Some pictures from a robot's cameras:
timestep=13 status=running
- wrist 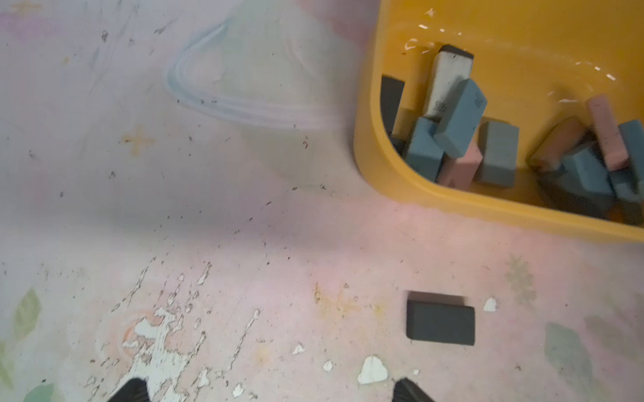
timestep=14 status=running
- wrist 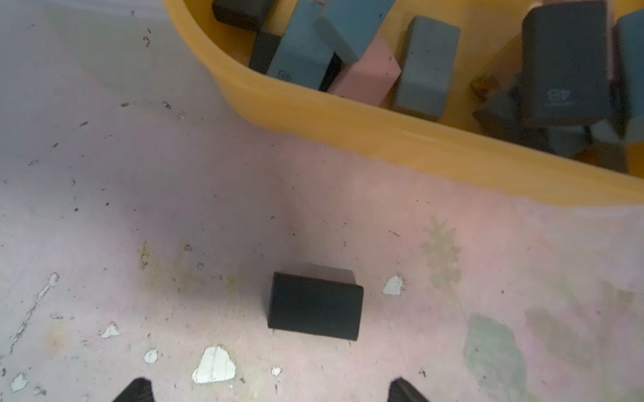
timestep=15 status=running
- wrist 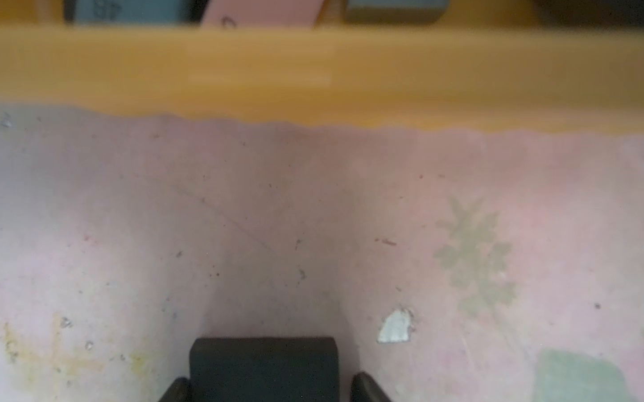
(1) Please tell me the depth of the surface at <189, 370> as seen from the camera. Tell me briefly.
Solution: About 0.090 m.
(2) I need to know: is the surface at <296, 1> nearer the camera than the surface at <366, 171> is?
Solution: Yes.
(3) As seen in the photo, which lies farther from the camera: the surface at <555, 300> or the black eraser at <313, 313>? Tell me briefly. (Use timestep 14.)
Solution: The surface at <555, 300> is the more distant one.
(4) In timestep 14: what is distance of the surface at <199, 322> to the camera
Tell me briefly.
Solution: Depth: 0.141 m.
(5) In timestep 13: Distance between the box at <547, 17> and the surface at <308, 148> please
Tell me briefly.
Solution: My estimate is 0.197 m.
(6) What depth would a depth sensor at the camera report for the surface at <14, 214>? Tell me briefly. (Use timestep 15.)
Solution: Roughly 0.081 m.
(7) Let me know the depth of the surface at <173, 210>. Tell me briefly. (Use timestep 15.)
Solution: About 0.087 m from the camera.
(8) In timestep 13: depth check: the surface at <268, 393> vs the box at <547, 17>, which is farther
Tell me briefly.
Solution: The farther one is the box at <547, 17>.
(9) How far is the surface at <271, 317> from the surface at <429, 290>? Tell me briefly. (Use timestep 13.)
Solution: I get 0.117 m.
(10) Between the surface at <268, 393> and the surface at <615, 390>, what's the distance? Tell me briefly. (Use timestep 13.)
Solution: I'd say 0.255 m.
